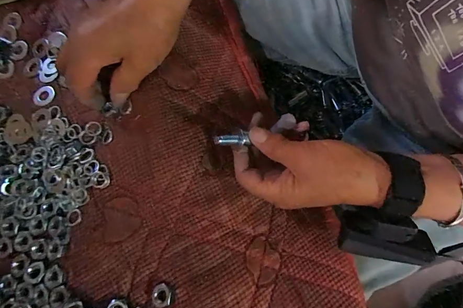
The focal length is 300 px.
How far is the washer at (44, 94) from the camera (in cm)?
28.9
